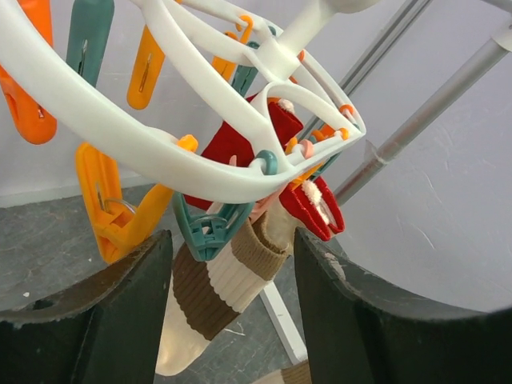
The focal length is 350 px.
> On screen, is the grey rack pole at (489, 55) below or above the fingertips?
above
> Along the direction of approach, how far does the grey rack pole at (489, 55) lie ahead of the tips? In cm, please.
20.5 cm
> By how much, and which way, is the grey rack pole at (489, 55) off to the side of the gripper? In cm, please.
22.7 cm right
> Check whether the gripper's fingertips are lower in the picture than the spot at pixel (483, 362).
no
